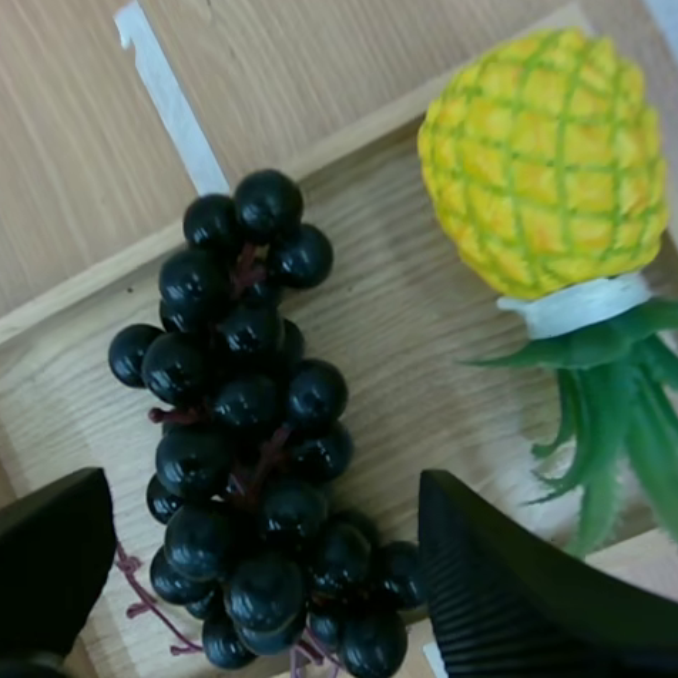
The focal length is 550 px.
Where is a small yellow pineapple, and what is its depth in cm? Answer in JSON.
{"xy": [543, 164], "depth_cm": 12.5}
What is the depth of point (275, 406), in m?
0.16
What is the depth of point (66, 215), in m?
0.22
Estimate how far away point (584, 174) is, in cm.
12.3
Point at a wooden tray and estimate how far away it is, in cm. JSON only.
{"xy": [24, 403], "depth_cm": 21.3}
